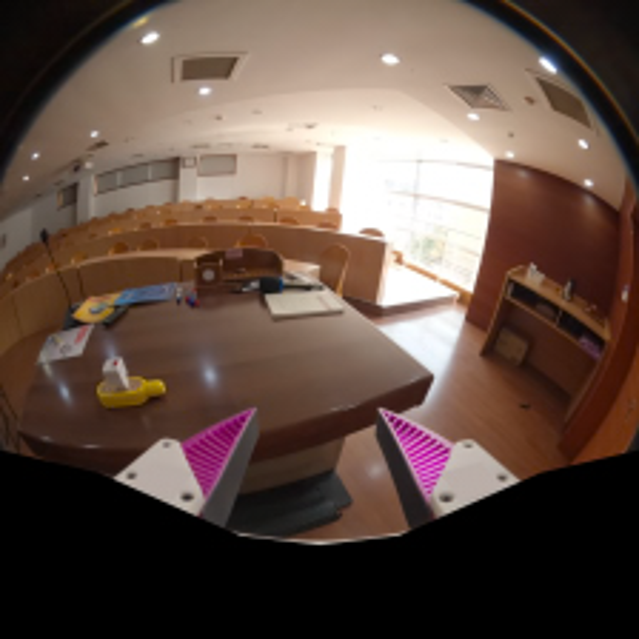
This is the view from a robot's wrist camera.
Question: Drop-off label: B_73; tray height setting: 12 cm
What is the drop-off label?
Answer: The drop-off label is B_73.

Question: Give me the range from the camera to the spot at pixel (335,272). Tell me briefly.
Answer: Roughly 8.2 ft.

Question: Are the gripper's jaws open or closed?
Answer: The gripper's jaws are open.

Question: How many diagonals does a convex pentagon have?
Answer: A convex pentagon has five diagonals.

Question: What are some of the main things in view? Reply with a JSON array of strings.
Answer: ["large brown desk", "yellow object", "papers", "chairs", "rows of seating", "large window", "wooden shelf unit", "ceiling lights"]

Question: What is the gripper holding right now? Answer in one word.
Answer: Nothing

